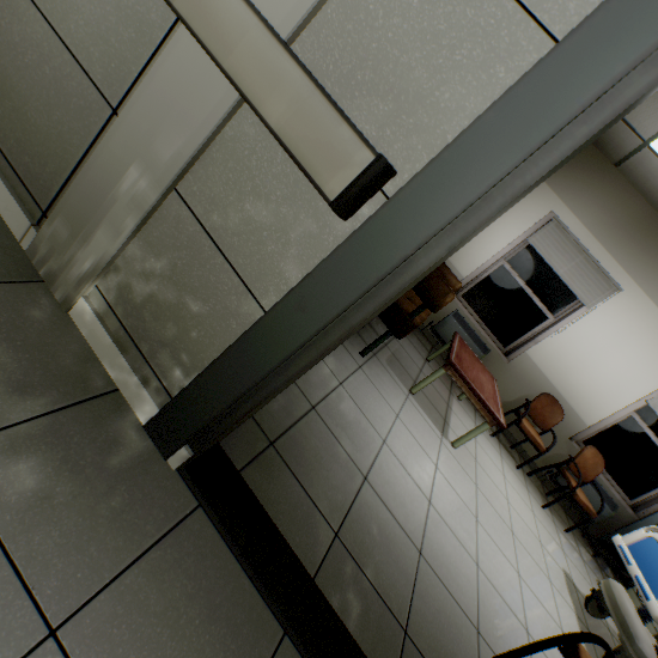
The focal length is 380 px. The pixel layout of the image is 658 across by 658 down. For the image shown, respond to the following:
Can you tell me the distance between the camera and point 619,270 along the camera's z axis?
16.2ft

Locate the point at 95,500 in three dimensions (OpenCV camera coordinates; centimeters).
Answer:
(-67, 49, 113)

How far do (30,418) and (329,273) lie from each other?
0.96 metres

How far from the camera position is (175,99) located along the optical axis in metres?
1.14

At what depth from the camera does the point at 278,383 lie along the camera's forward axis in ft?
3.90

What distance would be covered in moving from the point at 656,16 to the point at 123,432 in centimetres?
176

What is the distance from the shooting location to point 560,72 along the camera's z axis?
2.62 ft

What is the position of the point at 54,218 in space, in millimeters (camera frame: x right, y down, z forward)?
(-984, -399, 1386)

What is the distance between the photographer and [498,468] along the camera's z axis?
4.41m

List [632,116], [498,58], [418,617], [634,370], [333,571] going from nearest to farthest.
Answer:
1. [498,58]
2. [333,571]
3. [418,617]
4. [632,116]
5. [634,370]

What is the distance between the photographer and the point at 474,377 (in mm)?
3829

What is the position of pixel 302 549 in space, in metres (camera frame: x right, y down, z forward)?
(-0.11, 0.88, 1.58)

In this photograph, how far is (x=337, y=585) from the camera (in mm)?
1601

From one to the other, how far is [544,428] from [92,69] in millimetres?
5916

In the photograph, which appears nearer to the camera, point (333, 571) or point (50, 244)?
point (50, 244)

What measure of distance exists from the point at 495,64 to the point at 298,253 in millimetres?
667

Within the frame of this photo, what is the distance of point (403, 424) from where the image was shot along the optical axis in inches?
124

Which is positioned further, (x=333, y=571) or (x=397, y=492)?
(x=397, y=492)

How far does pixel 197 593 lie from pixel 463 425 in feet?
12.5

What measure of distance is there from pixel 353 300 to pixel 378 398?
217cm

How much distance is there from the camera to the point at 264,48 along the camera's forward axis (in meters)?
0.99

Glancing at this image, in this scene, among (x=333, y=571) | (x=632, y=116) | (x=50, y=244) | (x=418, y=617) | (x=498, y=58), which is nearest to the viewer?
(x=498, y=58)

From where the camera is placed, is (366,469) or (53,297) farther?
(366,469)
